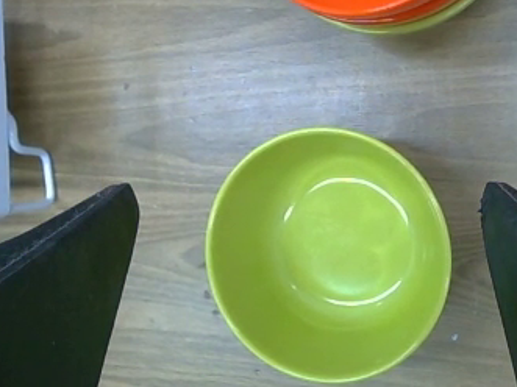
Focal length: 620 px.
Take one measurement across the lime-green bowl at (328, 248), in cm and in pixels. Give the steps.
Real size ≈ 11.1 cm
Opposite edges: (328, 128), (328, 381)
Apparent size = 381 - 128 = 253 px
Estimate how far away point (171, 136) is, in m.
0.353
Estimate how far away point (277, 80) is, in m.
0.336
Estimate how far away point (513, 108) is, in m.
0.300
